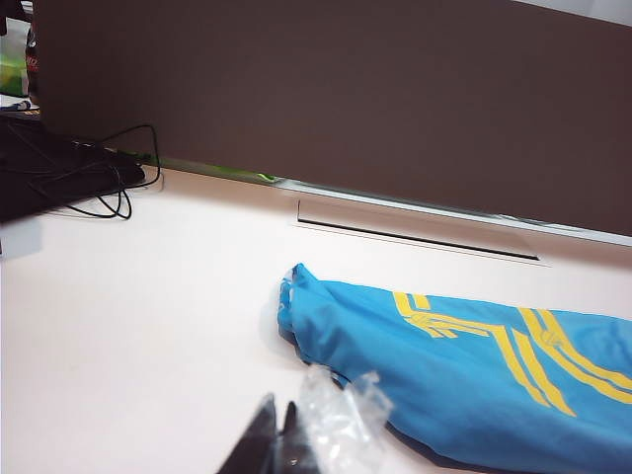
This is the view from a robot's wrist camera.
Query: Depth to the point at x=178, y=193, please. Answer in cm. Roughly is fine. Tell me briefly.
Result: Around 67cm.
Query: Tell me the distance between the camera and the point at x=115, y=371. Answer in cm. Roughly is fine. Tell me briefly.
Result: Maybe 33cm.
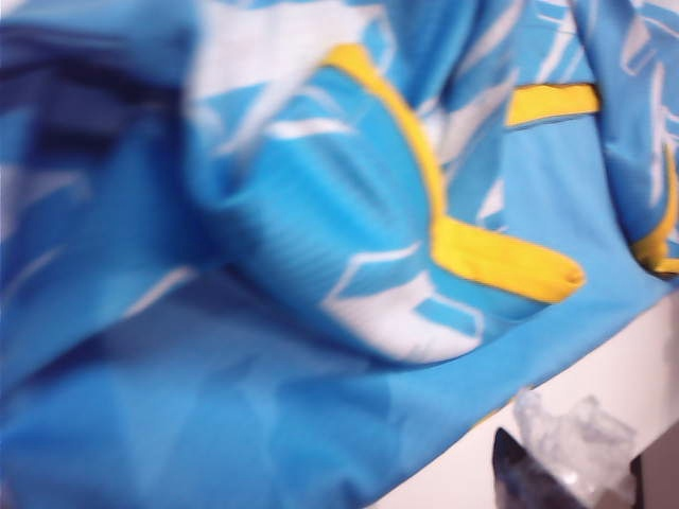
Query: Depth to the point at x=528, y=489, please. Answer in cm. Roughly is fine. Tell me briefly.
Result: Around 8cm.
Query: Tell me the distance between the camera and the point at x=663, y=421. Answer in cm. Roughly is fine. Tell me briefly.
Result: Maybe 33cm.
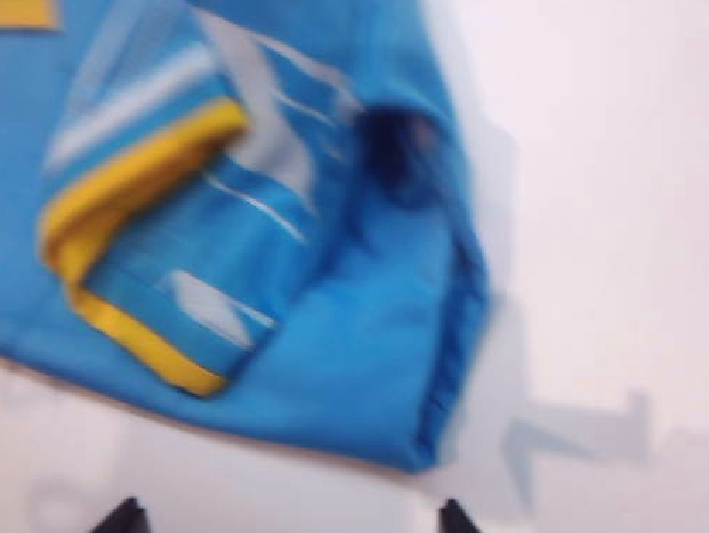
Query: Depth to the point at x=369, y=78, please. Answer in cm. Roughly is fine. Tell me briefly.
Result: Around 19cm.
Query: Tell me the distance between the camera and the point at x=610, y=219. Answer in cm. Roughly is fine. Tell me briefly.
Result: Maybe 19cm.
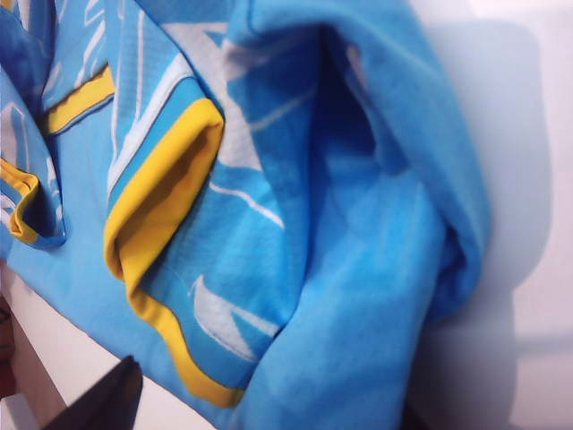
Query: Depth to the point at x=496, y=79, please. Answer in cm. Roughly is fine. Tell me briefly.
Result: Around 9cm.
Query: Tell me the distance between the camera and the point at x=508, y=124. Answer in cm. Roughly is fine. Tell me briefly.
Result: Maybe 9cm.
